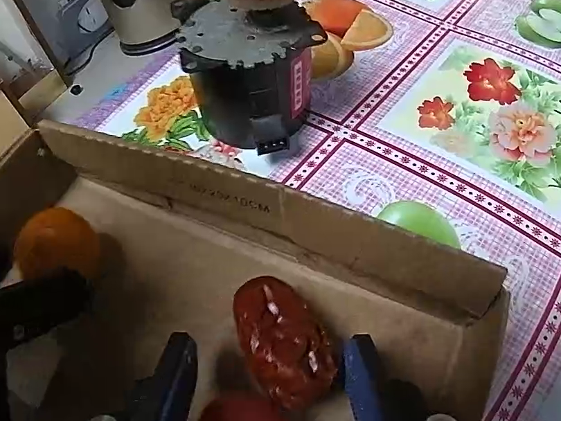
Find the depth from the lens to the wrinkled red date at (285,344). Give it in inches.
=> Around 4.7 inches.
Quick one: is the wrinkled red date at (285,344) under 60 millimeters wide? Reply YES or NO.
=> YES.
